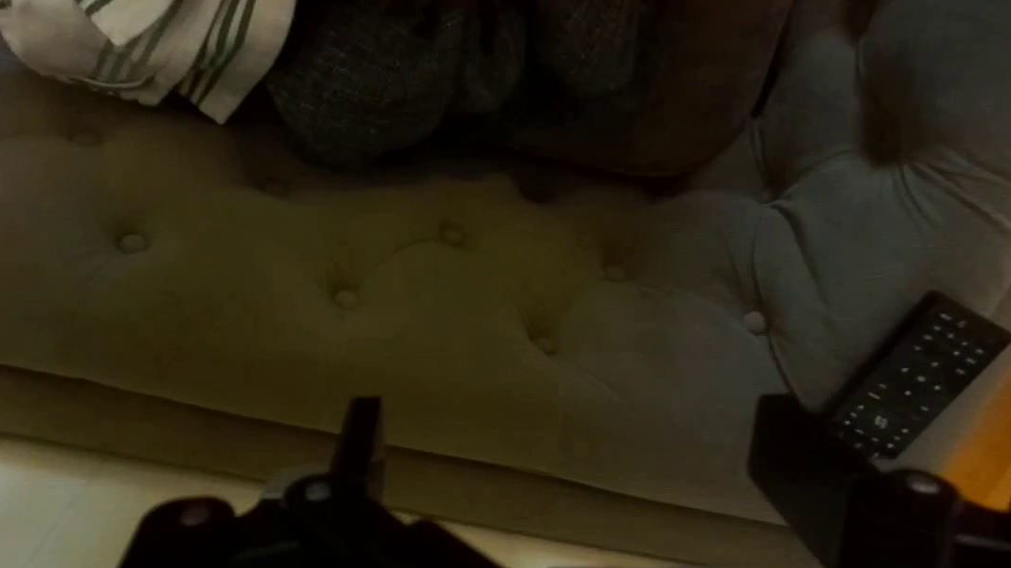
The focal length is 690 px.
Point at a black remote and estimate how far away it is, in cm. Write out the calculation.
Position in the image: (941, 349)
Opposite edges: (882, 348), (947, 405)
Span in pixels = sqrt((947 - 882)**2 + (405 - 348)**2) = 86 px
Real span ~ 5.7 cm
Depth = focal length * real span / span in pixels = 690 * 5.7 / 86 = 45.7 cm
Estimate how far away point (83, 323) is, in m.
0.46
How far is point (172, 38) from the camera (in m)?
0.50
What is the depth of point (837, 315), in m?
0.49
